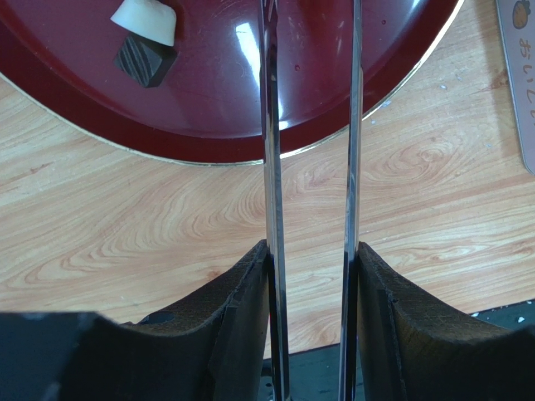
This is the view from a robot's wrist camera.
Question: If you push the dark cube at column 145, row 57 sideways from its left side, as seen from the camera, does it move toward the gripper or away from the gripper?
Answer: toward the gripper

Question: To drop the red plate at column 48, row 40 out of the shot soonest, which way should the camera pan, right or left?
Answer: right

